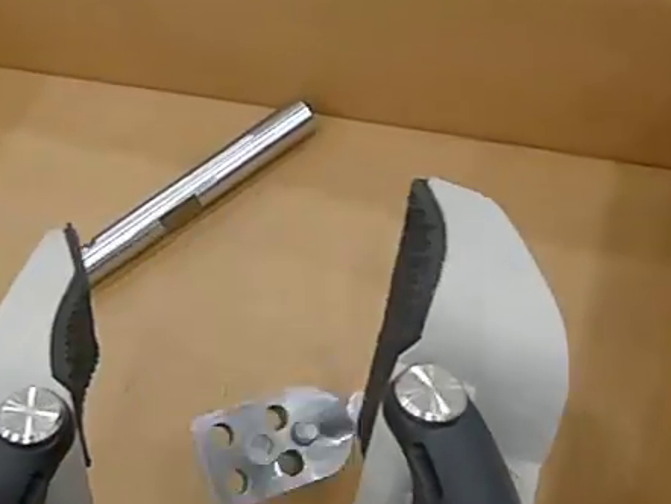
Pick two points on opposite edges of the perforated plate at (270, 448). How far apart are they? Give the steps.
Actual size ≈ 2.4 cm
Opposite edges: (267, 400), (293, 489)
Size in pixels = √((293 - 267)² + (489 - 400)²) = 93 px
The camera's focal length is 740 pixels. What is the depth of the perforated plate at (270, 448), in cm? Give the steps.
Distance from the camera = focal length · actual size / size in pixels = 740 · 2.4 / 93 = 19.1 cm
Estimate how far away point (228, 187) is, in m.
0.265
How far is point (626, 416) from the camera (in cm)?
19.6
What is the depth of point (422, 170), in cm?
25.6
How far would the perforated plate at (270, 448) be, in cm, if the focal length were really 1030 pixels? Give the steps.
Distance from the camera = focal length · actual size / size in pixels = 1030 · 2.4 / 93 = 26.6 cm
